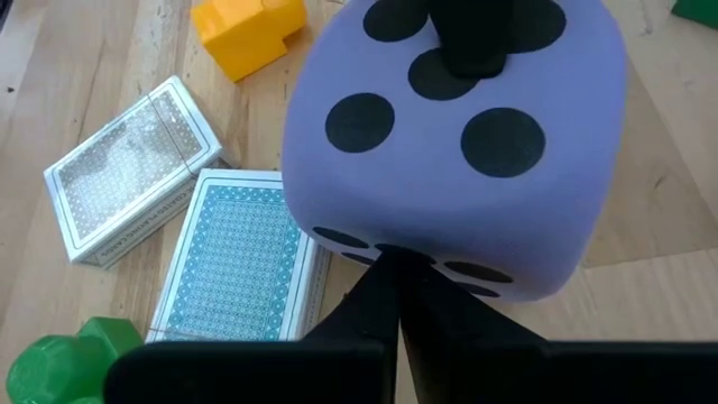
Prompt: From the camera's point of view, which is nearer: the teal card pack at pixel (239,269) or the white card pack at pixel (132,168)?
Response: The teal card pack.

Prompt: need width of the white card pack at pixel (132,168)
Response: 9.0 cm.

